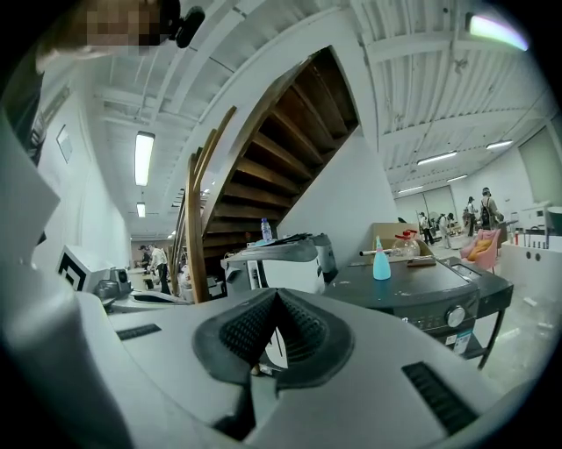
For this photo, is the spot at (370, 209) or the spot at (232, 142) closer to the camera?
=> That's the spot at (232, 142).
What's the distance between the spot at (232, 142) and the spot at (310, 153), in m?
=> I'd say 0.96 m.
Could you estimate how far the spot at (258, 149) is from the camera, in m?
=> 1.13 m.
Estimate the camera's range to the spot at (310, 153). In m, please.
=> The spot at (310, 153) sits about 1.54 m away.
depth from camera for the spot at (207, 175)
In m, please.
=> 1.77 m or so.
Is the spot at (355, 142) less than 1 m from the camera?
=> no
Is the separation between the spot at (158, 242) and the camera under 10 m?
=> yes
